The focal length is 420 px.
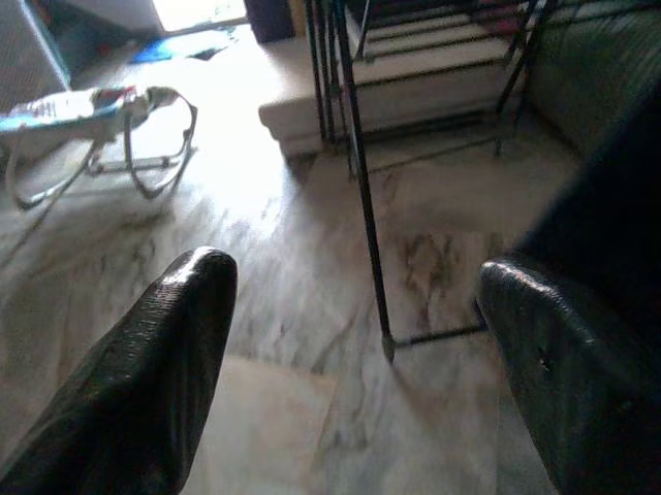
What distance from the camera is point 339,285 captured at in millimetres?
947

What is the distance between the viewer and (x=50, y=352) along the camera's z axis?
36.16 inches

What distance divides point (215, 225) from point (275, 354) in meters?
0.457

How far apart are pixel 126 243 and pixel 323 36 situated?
75.0 centimetres

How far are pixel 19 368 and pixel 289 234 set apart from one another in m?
0.669

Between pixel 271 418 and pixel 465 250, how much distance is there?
55.8 centimetres

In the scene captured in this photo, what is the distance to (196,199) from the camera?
1.241 m

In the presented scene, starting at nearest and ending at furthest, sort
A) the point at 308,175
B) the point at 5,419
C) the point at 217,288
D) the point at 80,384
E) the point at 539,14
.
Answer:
the point at 80,384, the point at 217,288, the point at 5,419, the point at 539,14, the point at 308,175

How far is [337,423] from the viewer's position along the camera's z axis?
0.742 meters

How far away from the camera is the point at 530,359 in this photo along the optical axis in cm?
7.9

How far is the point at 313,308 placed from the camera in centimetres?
91.2

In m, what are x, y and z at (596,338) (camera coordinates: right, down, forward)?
(0.039, 0.014, 0.062)

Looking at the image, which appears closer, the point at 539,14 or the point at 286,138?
the point at 539,14

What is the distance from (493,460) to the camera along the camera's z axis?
0.670 m

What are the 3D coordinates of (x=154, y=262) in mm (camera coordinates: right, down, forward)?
(-467, 38, 1076)

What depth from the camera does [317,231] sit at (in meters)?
1.076

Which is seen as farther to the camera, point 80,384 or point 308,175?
point 308,175

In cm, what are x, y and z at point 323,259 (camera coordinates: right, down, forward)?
(-2.7, 2.8, 100.7)

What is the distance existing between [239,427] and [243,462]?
0.063m

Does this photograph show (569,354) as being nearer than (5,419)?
Yes

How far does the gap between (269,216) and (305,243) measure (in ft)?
0.525

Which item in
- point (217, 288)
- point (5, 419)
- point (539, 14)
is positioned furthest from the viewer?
point (539, 14)

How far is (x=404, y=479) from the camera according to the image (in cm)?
66.8
